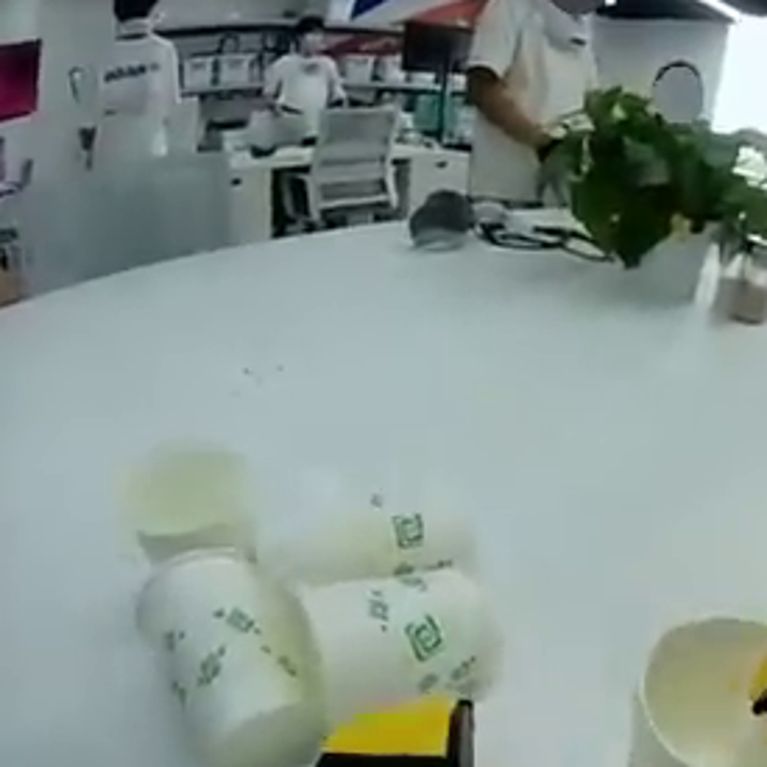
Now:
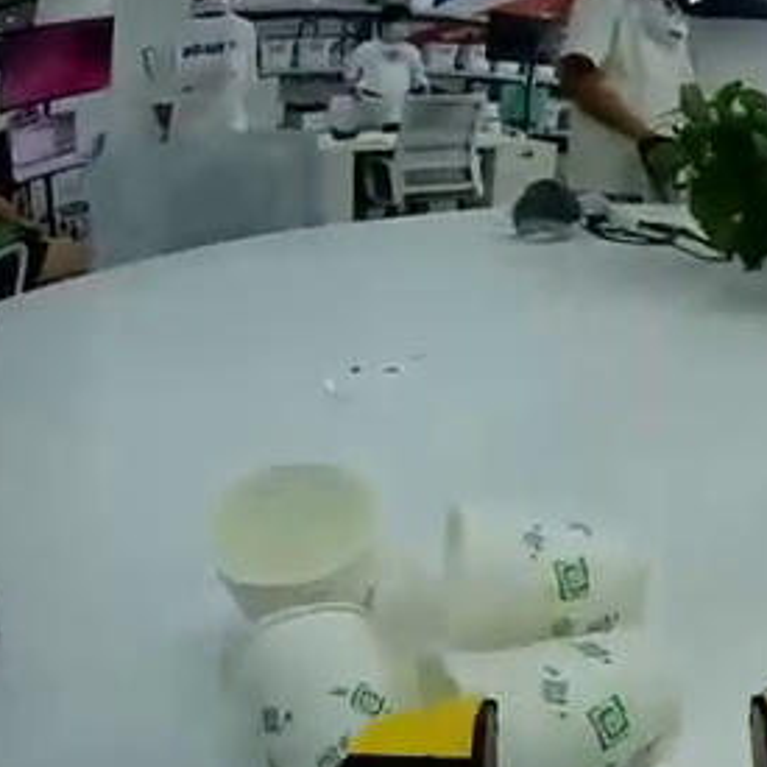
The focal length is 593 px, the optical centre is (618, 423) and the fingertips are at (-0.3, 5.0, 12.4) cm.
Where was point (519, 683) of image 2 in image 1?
[353, 606]
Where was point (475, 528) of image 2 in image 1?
[334, 494]
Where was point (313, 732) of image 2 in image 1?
[197, 643]
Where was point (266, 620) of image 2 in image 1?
[166, 564]
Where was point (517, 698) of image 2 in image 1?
[351, 616]
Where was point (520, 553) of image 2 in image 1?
[368, 512]
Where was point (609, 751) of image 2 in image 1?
[426, 663]
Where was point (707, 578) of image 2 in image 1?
[550, 539]
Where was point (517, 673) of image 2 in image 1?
[353, 599]
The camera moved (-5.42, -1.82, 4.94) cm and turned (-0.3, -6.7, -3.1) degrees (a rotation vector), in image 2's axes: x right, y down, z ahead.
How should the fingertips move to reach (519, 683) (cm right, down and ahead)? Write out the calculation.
In image 1: (353, 606)
Lens distortion: noticeable, but triangulation still works here
Without the rotation = (353, 606) rotated by (0.3, 6.7, 3.1) degrees = (424, 583)
Shift in y = 583 - 683 = -100 px
Pixels from centre = 583 - 423 = 160 px
Depth = (focal length * move down - pixels from centre * move ahead) / shift = (593 * (-1.82) - 160 * 4.94) / (-100) = (-1079.26 - 790.4) / (-100) = -1869.66 / (-100) = 18.7 cm
Right of the camera ~ -3.4 cm
Down from the camera ~ 8.9 cm
From the fingertips = (right, down, depth) - fingertips = (-3.4, 8.9, 18.7) - (-0.3, 5.0, 12.4) = (-3.1, 3.9, 6.3) cm
Would closing now pinch that exact spot? no
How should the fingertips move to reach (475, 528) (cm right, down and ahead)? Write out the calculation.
In image 1: (334, 494)
Lens distortion: too large to triangulate
Depth by eye ~ 23.8 cm
Right of the camera ~ -5.9 cm
Down from the camera ~ 4.4 cm
From the fingertips = (right, down, depth) - fingertips = (-5.9, 4.4, 23.8) - (-0.3, 5.0, 12.4) = (-5.6, -0.6, 11.4) cm
Would closing now pinch that exact spot? no
